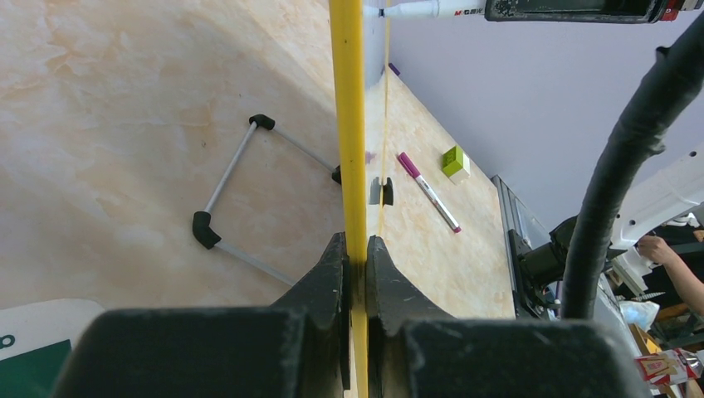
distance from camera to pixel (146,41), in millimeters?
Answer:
approximately 297mm
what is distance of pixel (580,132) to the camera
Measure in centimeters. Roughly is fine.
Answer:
approximately 79cm
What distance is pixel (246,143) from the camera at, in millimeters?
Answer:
approximately 311mm
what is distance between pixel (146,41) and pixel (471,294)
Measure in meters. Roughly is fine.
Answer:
approximately 0.44m
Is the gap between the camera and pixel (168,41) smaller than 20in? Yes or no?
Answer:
yes
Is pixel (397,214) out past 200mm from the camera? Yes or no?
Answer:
yes
